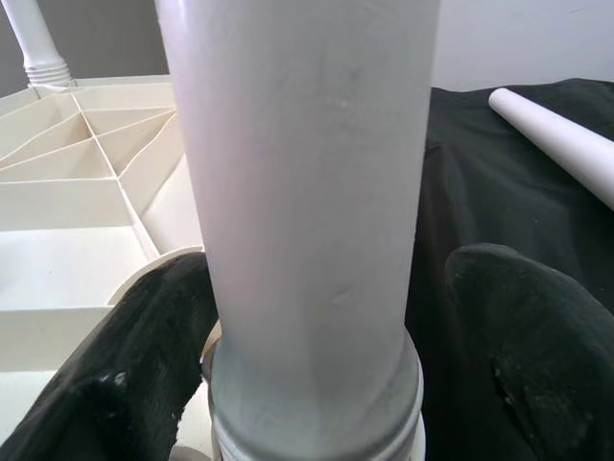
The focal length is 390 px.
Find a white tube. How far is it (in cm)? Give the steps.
Position in the image: (585, 154)
Edges: (548, 156), (576, 124)
Span in pixels = sqrt((576 - 548)^2 + (156 - 124)^2) = 43 px
True span: about 3.2 cm
Depth = focal length * true span / span in pixels = 390 * 3.2 / 43 = 29.0 cm
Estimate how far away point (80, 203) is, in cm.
23.5
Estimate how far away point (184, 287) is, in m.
0.072
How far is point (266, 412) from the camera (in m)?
0.069
